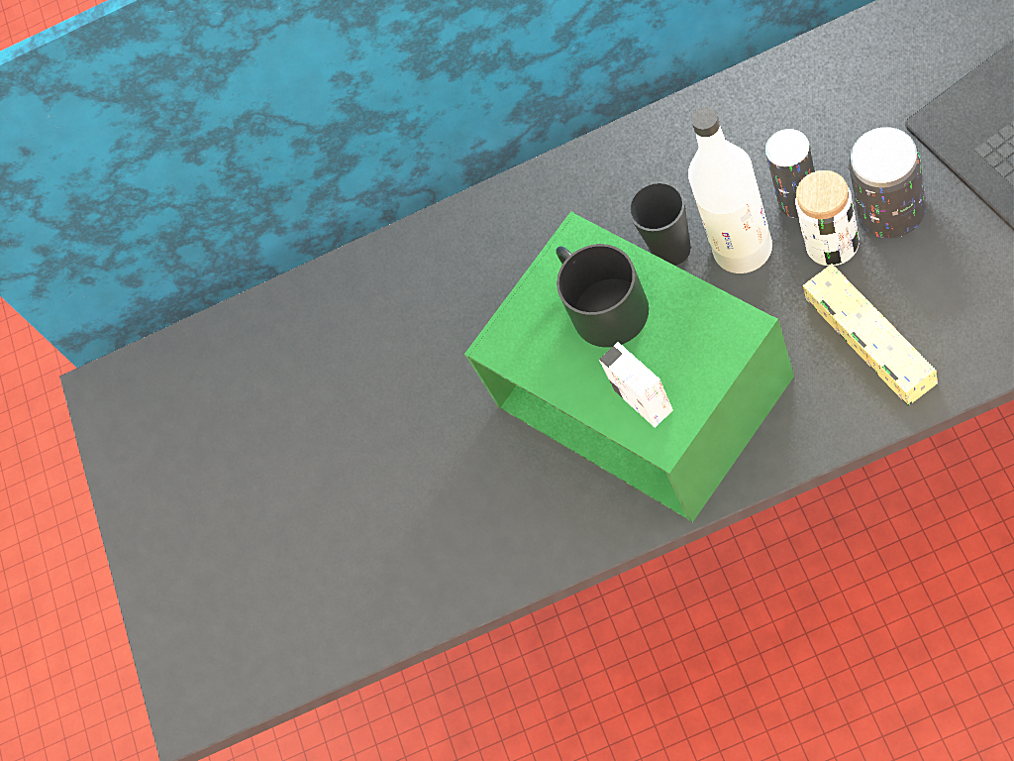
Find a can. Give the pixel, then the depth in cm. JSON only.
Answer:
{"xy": [788, 166], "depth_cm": 222.6}

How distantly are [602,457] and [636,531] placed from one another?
0.348ft

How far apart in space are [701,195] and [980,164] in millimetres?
382

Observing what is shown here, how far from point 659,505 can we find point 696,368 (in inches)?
7.89

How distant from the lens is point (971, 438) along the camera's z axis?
3133 mm

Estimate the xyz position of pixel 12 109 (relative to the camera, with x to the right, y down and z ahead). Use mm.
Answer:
(-588, -322, 2187)

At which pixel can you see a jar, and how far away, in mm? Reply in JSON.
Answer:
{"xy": [887, 182], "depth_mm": 2177}

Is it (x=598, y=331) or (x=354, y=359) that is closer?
(x=598, y=331)

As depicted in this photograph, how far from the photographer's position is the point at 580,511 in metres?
2.244

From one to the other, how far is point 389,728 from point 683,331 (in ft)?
4.261

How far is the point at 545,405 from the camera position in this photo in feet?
7.584

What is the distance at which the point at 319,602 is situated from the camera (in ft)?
7.487

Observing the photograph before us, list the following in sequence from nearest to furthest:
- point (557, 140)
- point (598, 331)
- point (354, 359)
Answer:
point (598, 331)
point (354, 359)
point (557, 140)

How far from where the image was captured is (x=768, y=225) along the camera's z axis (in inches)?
92.37

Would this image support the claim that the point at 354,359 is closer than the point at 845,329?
No

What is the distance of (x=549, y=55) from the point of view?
2442mm

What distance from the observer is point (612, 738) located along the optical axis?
10.074ft

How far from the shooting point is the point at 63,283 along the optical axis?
2.494 metres

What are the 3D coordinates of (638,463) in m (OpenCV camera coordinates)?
(0.160, 0.101, 2.245)
